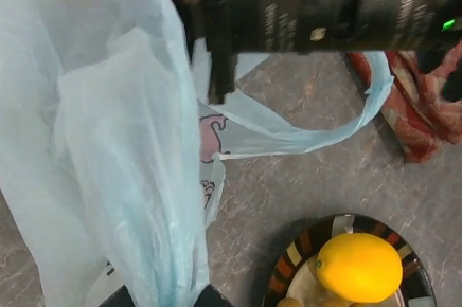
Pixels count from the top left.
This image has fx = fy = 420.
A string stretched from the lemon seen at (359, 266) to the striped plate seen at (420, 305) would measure fourteen centimetres.
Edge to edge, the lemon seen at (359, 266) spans eight centimetres.
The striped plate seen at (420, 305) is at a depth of forty-five centimetres.
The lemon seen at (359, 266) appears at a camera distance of thirty-seven centimetres.
